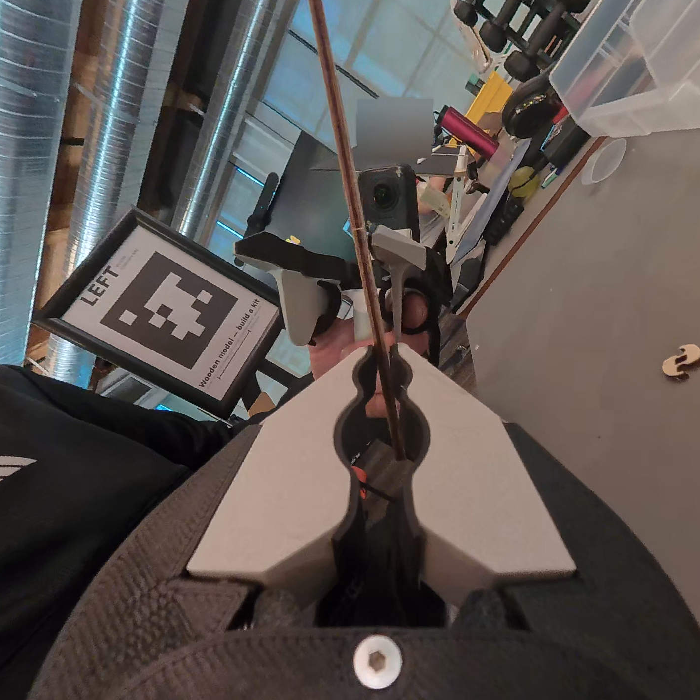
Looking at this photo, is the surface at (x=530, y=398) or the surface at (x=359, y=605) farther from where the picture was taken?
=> The surface at (x=530, y=398), it's more distant.
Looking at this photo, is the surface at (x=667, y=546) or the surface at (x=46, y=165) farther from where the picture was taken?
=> The surface at (x=46, y=165), it's more distant.
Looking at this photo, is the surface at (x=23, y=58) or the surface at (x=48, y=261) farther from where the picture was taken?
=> The surface at (x=48, y=261), it's more distant.
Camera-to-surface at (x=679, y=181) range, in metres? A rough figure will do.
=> Close to 0.28 m.
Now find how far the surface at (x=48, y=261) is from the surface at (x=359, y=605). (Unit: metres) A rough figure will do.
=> About 4.66 m.
